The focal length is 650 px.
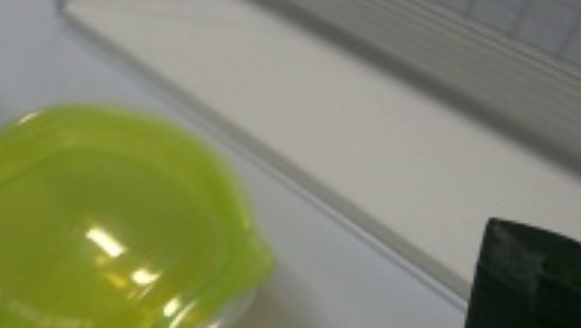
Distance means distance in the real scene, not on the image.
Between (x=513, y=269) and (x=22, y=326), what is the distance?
13.7 cm

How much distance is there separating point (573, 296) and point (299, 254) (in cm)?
19.5

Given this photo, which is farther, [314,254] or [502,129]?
[502,129]

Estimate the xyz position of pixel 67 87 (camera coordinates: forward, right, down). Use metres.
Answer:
(0.325, -0.115, -0.040)

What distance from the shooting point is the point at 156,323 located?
175 mm

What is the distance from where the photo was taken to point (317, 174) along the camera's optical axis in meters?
0.289

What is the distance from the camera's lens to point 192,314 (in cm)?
17.3

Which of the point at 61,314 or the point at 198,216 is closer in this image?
the point at 61,314

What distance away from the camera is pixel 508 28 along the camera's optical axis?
0.413 metres

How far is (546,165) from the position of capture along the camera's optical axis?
0.310 meters

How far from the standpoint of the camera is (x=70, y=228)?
0.197m

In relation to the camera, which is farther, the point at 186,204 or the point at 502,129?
the point at 502,129

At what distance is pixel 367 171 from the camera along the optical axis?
11.57 inches

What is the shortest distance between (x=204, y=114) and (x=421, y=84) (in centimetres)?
10.8

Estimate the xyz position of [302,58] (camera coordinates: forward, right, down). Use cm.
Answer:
(34.6, 0.4, -5.4)

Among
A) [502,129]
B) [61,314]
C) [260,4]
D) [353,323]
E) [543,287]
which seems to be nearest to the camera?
[543,287]

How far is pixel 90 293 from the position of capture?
0.603ft

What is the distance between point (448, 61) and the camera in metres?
0.358

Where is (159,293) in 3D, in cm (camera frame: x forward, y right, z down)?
(18.5, -3.8, 3.8)

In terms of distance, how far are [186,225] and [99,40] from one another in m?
0.183

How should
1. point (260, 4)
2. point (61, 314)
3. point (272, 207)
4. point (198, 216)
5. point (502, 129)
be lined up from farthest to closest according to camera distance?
1. point (260, 4)
2. point (502, 129)
3. point (272, 207)
4. point (198, 216)
5. point (61, 314)

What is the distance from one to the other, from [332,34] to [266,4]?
1.69 inches

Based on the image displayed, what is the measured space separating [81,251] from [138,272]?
20mm
